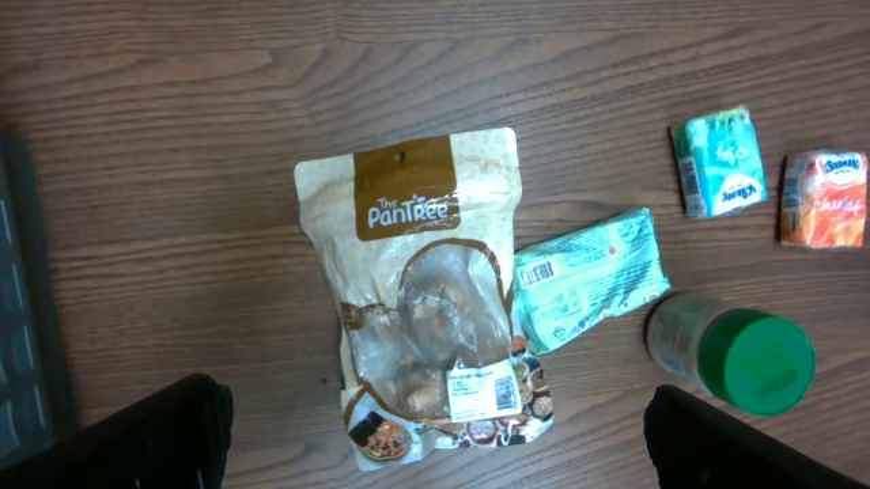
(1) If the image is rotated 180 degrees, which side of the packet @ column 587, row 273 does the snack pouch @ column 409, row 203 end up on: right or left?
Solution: right
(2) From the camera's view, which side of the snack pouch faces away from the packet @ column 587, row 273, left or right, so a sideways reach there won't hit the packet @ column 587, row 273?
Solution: left
